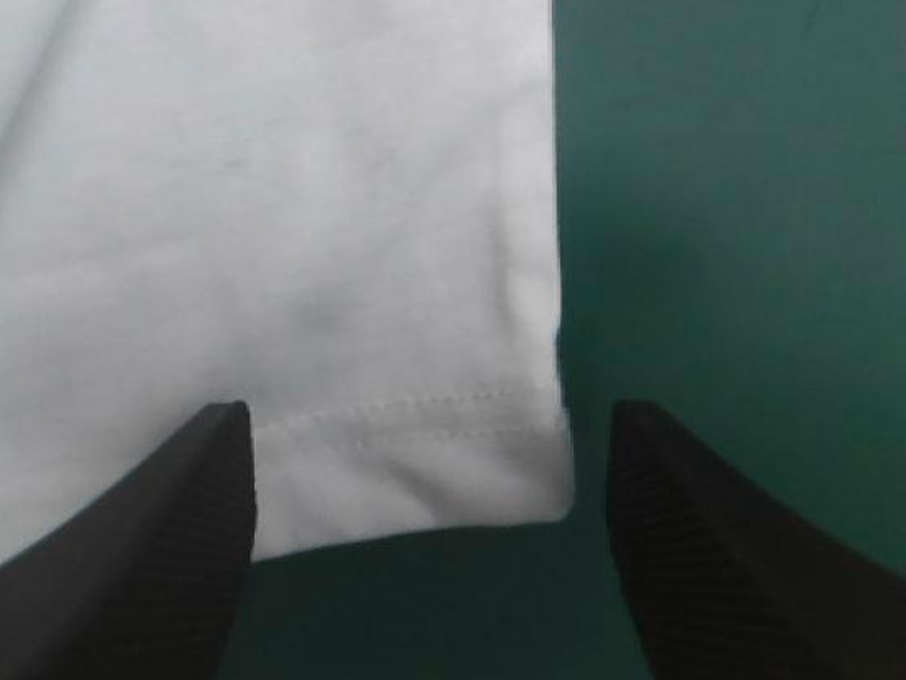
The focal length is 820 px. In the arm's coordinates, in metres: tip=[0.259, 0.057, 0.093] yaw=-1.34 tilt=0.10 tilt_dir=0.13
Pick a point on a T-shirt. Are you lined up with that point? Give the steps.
T-shirt: pixel (301, 250)
Where the gripper would land: (422, 413)
Error right in the picture ≈ -0.020 m
Error up in the picture ≈ 0.027 m
Picture right, in the arm's axes = (cos(yaw), sin(yaw)) = (cos(-1.34), sin(-1.34)) = (0.229, -0.973)
Picture up, in the arm's axes = (-sin(yaw), cos(yaw)) = (0.973, 0.229)
Move = error right × picture right + error up × picture up = -0.020 × (0.229, -0.973) + 0.027 × (0.973, 0.229) = (0.022, 0.026) m
Target = tip + move = (0.259, 0.057) + (0.022, 0.026) = (0.281, 0.083) m
Distance to move = √(0.022² + 0.026²) = 0.034 m
Lined up (within 0.02 m)? 0.034 ≥ 0.02, so no
